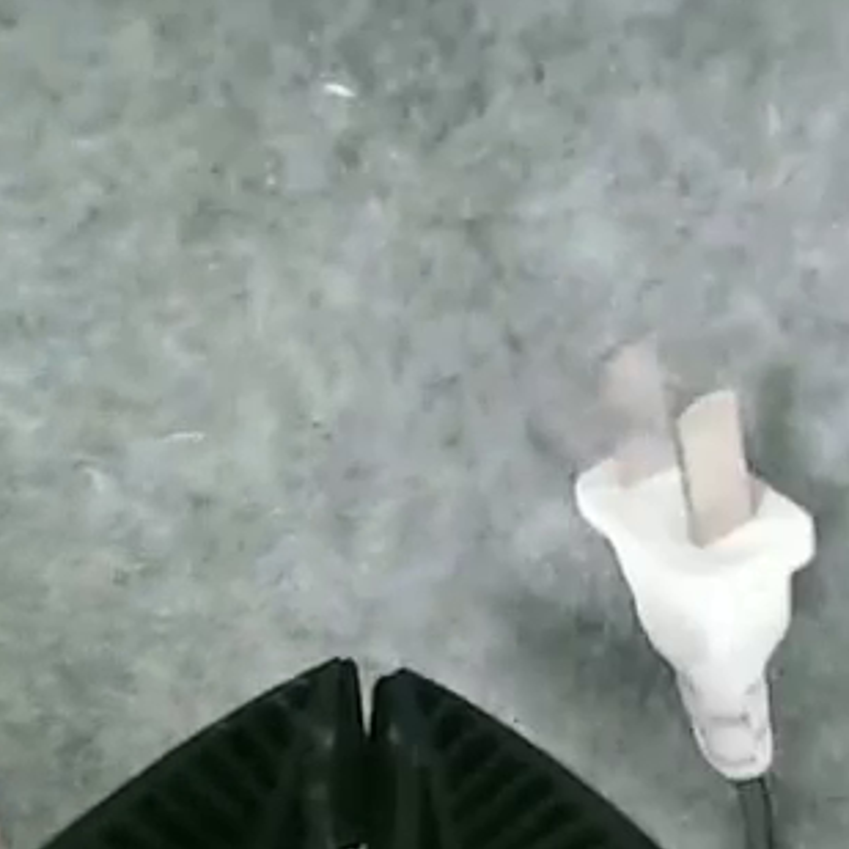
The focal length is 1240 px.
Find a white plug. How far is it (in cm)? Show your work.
Pixel: (710, 600)
Edges: (647, 631), (811, 548)
Apparent span = sqrt((811 - 647)^2 + (631 - 548)^2) = 184 px
Real span ≈ 2.1 cm
Distance = focal length * real span / apparent span = 1240 * 2.1 / 184 = 14.2 cm
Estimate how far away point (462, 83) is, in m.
0.114
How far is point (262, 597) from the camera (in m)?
0.151
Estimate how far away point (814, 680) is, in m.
0.144
